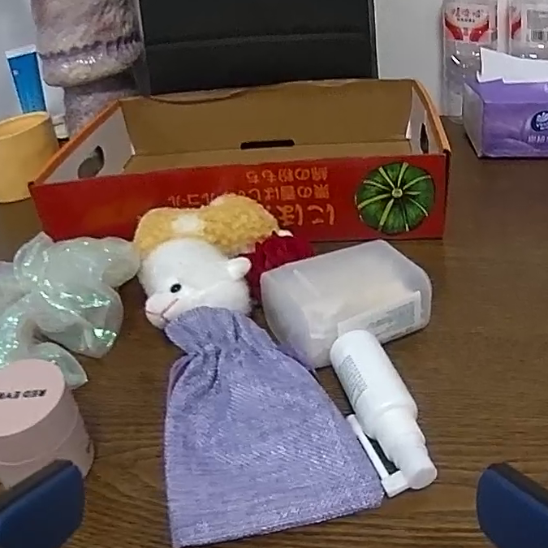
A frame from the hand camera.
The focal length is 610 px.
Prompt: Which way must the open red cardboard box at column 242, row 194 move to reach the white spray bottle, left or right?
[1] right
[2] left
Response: 1

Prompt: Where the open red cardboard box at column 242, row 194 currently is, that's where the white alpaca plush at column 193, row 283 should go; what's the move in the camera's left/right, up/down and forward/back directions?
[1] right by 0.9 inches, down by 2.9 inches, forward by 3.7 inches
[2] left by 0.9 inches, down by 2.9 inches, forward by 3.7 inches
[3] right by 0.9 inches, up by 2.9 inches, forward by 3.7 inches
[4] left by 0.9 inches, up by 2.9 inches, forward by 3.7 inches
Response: 3

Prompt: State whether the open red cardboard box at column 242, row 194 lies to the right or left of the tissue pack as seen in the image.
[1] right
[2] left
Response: 2

